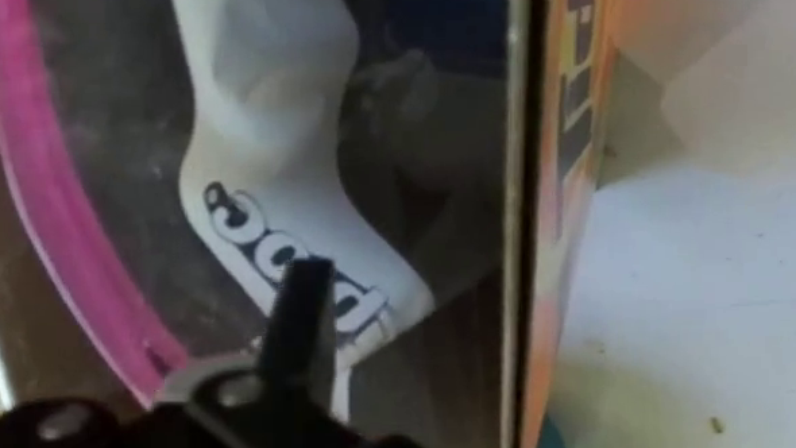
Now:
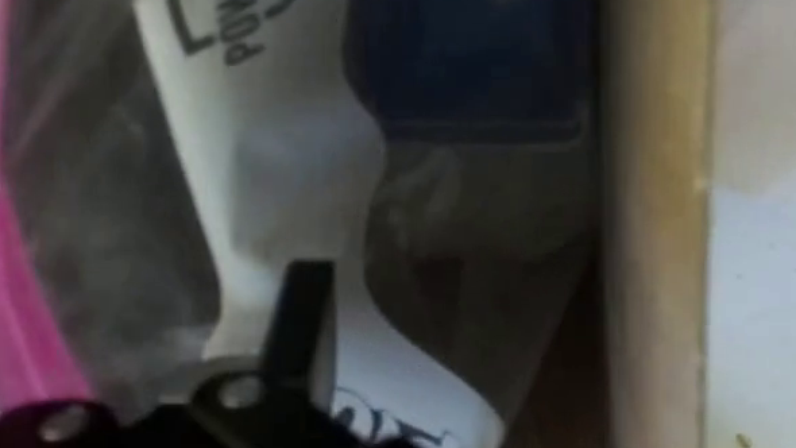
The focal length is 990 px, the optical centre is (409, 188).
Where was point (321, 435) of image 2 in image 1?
on the gripper
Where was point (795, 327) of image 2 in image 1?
[777, 318]
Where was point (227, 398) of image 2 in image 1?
on the gripper
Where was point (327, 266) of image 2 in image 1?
on the gripper
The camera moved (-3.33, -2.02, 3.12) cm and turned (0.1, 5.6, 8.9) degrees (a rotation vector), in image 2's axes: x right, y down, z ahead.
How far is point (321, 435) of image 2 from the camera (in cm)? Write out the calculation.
Match in image 1: it moves with the camera, so can't triangulate
Depth by eye ≈ 10.5 cm
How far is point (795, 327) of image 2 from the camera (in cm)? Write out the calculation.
Match in image 1: (777, 318)
Lens distortion: small
Without the rotation = (777, 318) rotated by (-0.1, -5.6, -8.9) degrees = (686, 266)
Disparity in x = 686 − 795 = -109 px
Pixels from centre = 686 − 409 = 277 px
Depth = (focal length × move right − pixels from centre × move ahead) / disparity = (990 × (-3.33) − 277 × 3.12) / (-109) = (-3296.7 − 864.24) / (-109) = -4160.94 / (-109) = 38.2 cm
